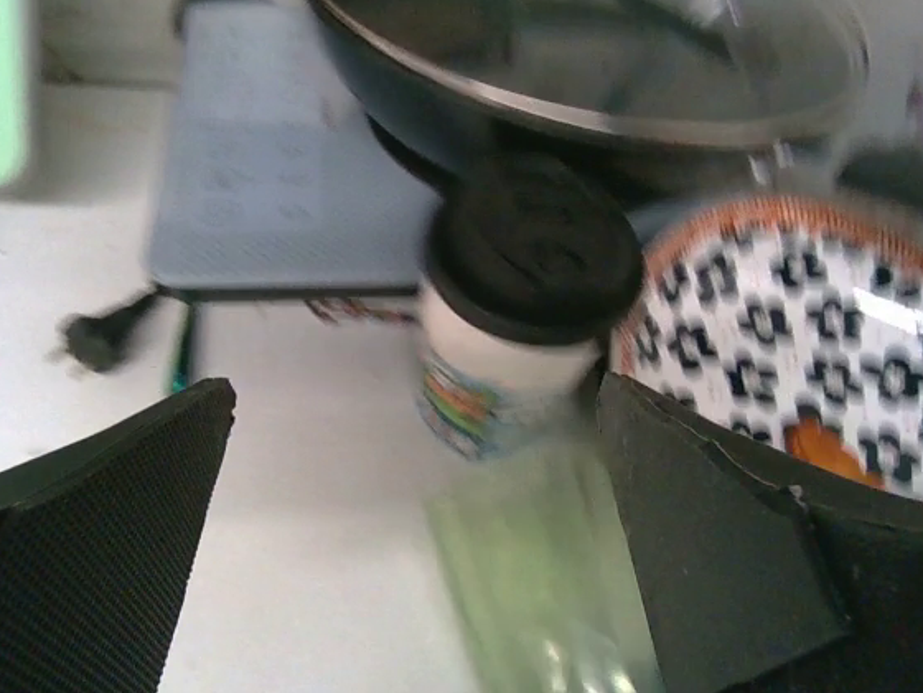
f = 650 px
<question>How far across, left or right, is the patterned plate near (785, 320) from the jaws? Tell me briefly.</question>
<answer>Approximately 18.8 cm to the right.</answer>
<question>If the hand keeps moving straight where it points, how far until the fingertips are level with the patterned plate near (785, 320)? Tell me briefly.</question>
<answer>Around 12.0 cm forward.</answer>
